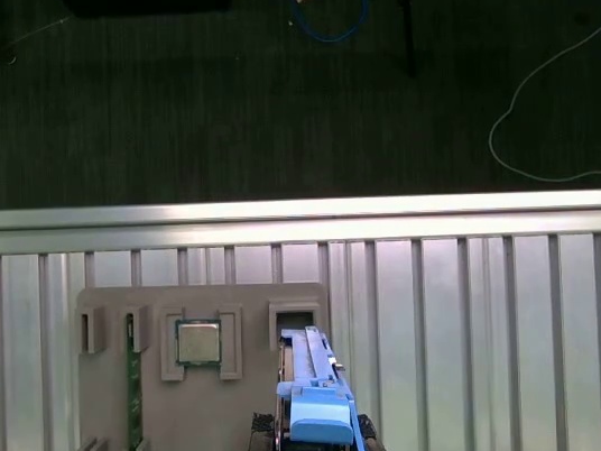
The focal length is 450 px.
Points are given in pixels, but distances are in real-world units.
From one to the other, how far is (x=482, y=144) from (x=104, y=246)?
1.114 meters

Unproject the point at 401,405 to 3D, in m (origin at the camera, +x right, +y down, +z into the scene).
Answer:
(0.086, 0.153, 0.373)

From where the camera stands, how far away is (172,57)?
120.4 centimetres

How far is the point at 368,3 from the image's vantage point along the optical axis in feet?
4.053

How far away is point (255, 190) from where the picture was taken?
1.195 meters

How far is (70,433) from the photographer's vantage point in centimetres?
35.8

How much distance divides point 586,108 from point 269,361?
128.7 centimetres

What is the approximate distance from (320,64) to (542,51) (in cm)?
61.8

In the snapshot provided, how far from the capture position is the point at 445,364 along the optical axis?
377mm

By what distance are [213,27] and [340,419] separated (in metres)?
1.262

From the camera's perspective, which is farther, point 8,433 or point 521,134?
point 521,134

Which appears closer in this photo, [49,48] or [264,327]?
[264,327]

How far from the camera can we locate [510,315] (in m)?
0.382

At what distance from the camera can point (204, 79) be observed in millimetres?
1204

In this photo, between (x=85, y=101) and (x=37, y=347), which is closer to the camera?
(x=37, y=347)

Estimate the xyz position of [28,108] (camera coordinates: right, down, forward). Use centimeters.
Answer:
(-73.4, -31.6, 117.8)

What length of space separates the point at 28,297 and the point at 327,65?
3.397 ft

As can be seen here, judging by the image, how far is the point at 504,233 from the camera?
384 millimetres

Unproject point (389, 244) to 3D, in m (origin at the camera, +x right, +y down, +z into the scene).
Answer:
(0.076, 0.016, 0.380)

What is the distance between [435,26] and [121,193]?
38.11 inches

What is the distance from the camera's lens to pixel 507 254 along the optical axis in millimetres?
385
